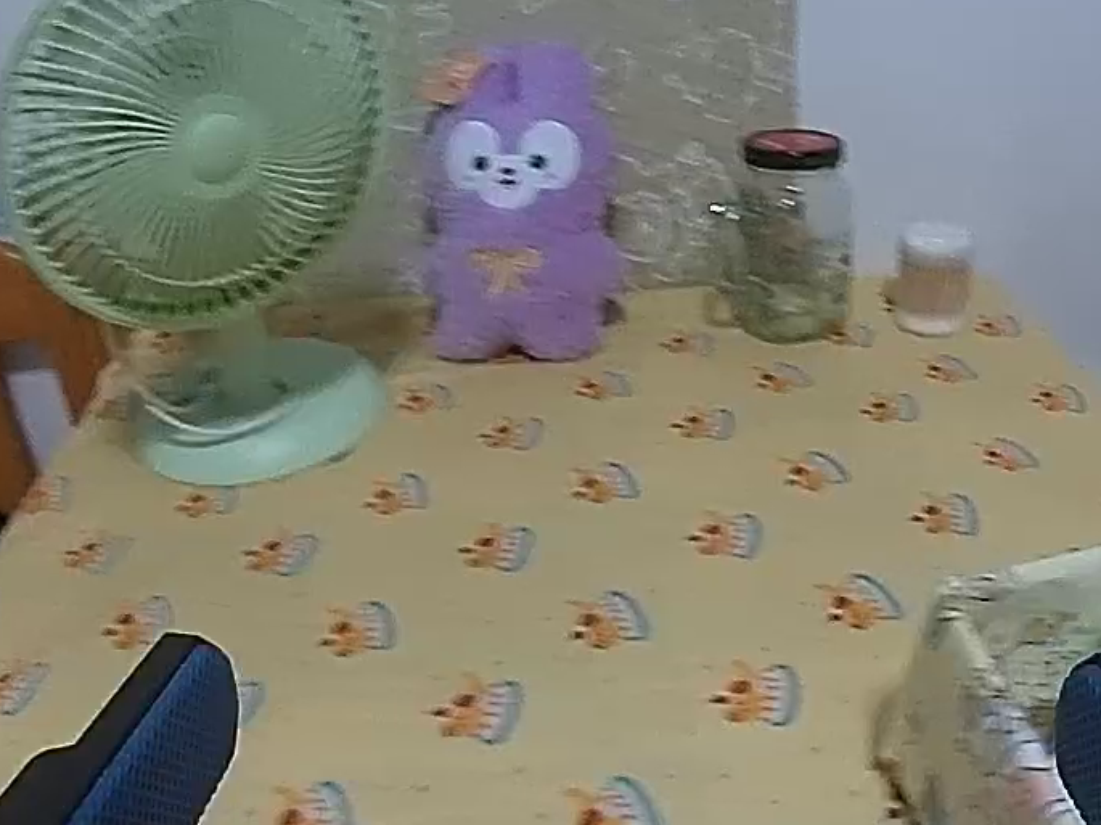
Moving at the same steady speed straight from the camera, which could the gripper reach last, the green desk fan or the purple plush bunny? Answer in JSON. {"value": "the purple plush bunny"}
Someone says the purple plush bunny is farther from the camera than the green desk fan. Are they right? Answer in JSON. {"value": "yes"}
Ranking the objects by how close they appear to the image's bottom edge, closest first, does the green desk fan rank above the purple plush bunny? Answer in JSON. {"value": "no"}
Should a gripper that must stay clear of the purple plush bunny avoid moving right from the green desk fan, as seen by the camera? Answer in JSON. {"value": "yes"}
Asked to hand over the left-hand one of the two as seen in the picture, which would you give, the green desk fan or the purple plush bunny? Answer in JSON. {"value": "the green desk fan"}
